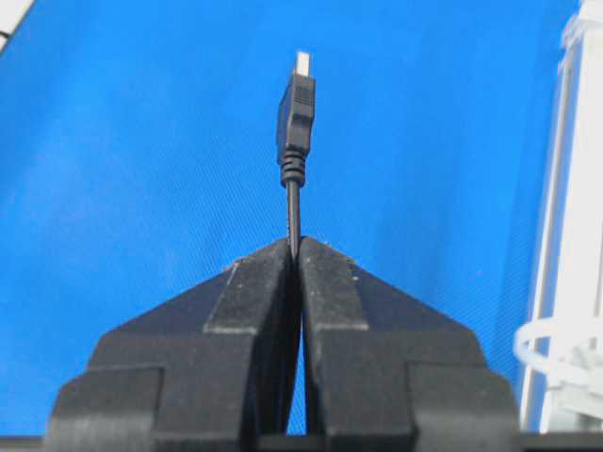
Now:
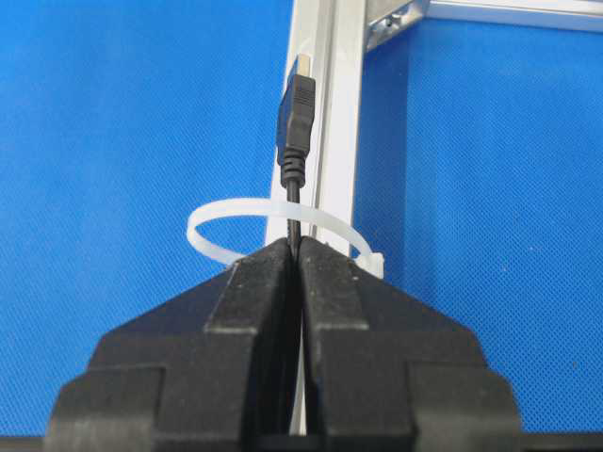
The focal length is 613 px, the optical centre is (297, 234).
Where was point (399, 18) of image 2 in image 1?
out of view
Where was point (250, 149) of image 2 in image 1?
[508, 224]
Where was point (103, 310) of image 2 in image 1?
hidden
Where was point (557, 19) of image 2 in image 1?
out of view
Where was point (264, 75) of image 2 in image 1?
[522, 146]
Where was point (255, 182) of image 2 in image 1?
[514, 262]
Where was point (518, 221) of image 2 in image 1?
out of view
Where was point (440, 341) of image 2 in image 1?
on the gripper
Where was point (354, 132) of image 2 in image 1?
out of view
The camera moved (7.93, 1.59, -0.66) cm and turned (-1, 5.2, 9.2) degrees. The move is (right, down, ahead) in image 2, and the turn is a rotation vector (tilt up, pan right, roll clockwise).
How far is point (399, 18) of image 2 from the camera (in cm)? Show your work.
Same point in image 1: out of view, so can't triangulate
Estimated depth: about 26.9 cm
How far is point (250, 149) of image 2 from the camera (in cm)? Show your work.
Same point in image 1: (508, 224)
Lens distortion: small
With the camera's turn undone = (508, 224) rotated by (1, -5.2, -9.2) degrees = (443, 185)
Parallax in x = 443 - 250 = 193 px
Pixels from centre = 443 - 297 = 146 px
Depth = (focal length * move right - pixels from centre * move ahead) / parallax = (613 * 7.93 - 146 * (-0.66)) / 193 = (4861.09 - (-96.36)) / 193 = 4957.45 / 193 = 25.7 cm
